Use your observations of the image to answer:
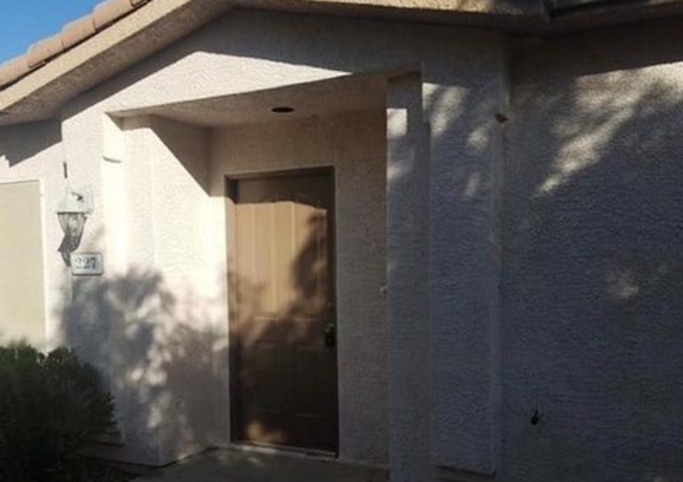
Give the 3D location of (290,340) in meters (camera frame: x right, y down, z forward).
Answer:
(-0.50, 0.97, 6.49)

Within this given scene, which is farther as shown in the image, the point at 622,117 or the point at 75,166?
the point at 75,166

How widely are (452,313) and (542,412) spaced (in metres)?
0.90

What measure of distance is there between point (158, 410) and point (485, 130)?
12.7 ft

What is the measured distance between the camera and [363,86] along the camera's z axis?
519 cm

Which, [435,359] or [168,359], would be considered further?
[168,359]

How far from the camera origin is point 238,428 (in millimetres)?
6760

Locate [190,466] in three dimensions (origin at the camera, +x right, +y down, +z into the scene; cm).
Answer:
(-142, 211, 615)

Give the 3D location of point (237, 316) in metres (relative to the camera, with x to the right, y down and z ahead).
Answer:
(-1.07, 0.77, 6.76)

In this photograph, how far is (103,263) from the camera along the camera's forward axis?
6.08 meters

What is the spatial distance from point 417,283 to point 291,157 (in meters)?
2.14

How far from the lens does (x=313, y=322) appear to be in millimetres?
6367

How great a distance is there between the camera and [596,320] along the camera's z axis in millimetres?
4409

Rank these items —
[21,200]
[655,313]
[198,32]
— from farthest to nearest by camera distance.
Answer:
[21,200] → [198,32] → [655,313]

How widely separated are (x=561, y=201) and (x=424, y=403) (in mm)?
1744

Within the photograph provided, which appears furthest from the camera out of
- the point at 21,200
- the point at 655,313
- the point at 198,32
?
the point at 21,200

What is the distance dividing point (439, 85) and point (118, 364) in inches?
151

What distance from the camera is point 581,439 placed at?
4446 millimetres

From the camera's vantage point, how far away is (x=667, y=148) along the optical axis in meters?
4.25

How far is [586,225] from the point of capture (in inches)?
175

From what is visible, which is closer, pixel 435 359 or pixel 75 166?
pixel 435 359

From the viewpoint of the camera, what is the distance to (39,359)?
5985mm

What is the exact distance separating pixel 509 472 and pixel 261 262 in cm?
312
